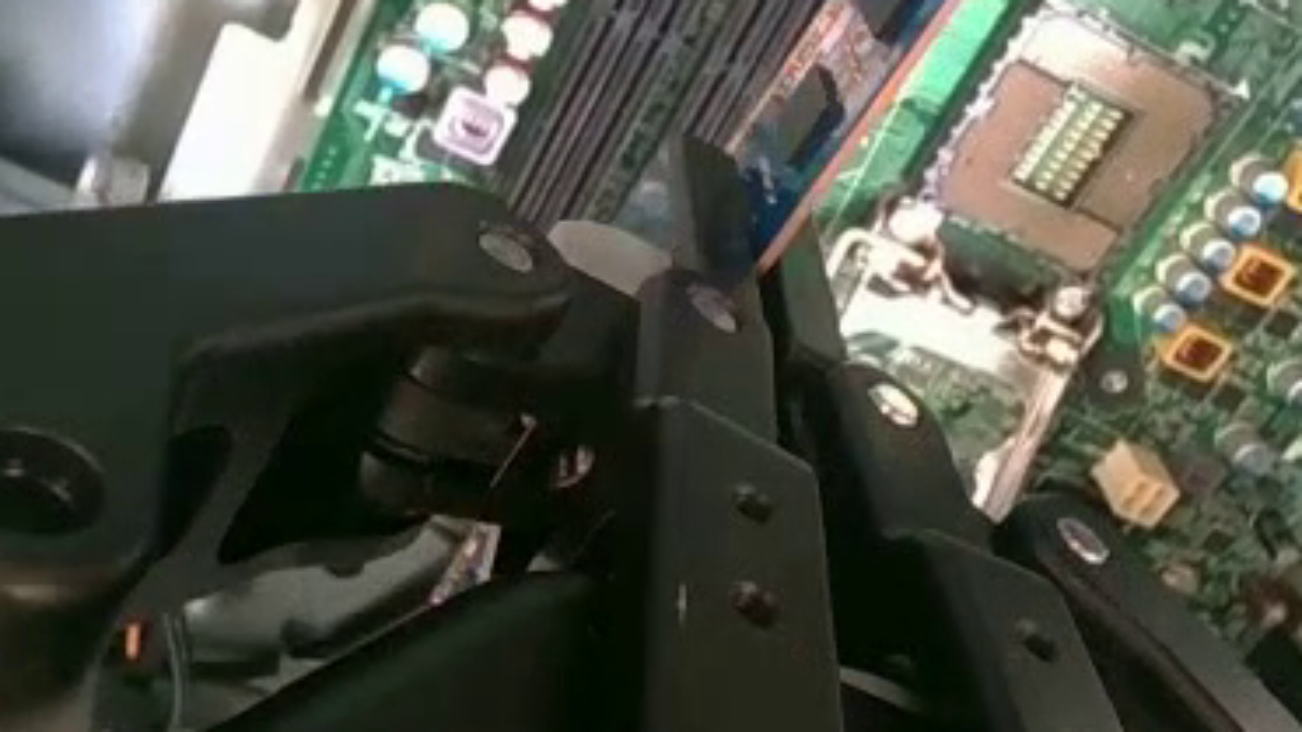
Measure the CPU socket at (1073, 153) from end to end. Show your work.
Actual size ≈ 4.0 cm
Edge pixels: (1027, 246), (1130, 39)
Size in the image = sqrt((1130 - 1027)^2 + (246 - 39)^2) = 231 px
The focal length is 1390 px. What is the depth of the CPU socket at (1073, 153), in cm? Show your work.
Distance from the camera = focal length * actual size / size in the image = 1390 * 4.0 / 231 = 24.1 cm
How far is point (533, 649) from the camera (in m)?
0.081
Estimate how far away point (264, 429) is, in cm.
9.2
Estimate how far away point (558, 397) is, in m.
0.113
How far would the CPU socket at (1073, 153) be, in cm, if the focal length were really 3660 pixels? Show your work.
Distance from the camera = focal length * actual size / size in the image = 3660 * 4.0 / 231 = 63.4 cm
